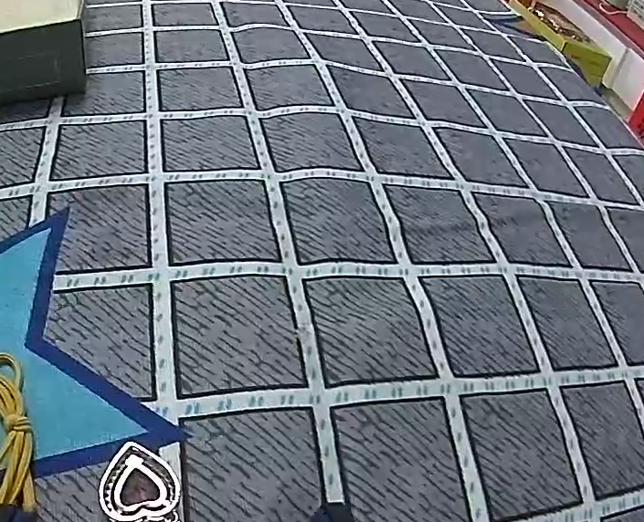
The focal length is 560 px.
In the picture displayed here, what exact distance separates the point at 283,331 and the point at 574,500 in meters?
0.10

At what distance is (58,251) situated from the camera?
0.16 metres

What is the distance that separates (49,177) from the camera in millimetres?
177

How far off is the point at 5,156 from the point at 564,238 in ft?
0.71

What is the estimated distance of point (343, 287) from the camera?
0.17 m

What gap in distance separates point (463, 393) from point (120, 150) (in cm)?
14.2

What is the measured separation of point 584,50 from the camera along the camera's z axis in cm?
163.8

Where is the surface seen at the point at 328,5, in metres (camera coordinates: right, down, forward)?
(0.013, -0.160, 0.329)

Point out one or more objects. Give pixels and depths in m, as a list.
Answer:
- silver heart pendant (142, 487): 0.114 m

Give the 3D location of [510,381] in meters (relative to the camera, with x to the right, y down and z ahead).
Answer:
(0.058, 0.033, 0.161)

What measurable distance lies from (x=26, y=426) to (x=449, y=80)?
26.0 cm

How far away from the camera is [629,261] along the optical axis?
8.71 inches

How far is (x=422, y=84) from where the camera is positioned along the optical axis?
0.28 meters

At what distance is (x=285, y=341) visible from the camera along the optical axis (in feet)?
0.49

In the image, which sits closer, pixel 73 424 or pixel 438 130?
pixel 73 424

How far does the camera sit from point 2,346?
0.13 meters

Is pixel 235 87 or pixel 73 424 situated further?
pixel 235 87

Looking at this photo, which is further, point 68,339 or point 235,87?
point 235,87
